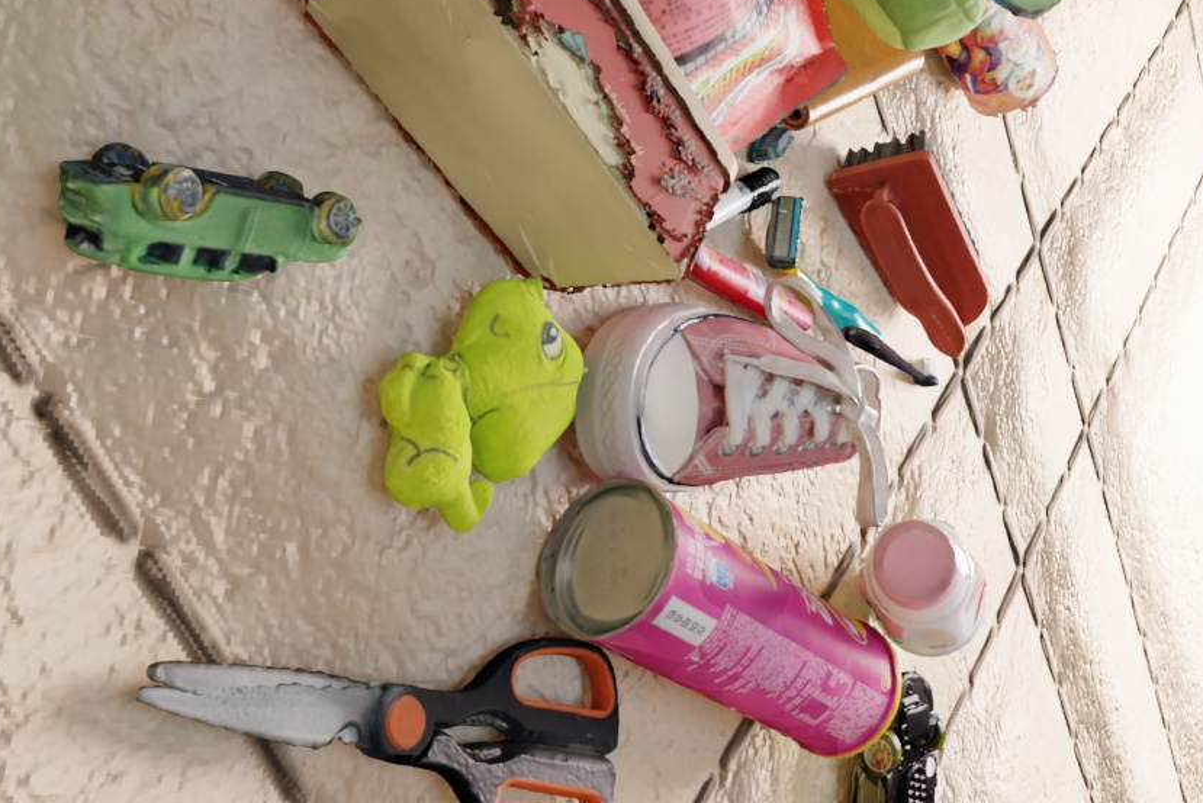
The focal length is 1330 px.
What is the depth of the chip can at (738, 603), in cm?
61.9
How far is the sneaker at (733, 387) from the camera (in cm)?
64.2
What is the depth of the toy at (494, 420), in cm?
51.9
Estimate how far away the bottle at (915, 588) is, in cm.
70.8
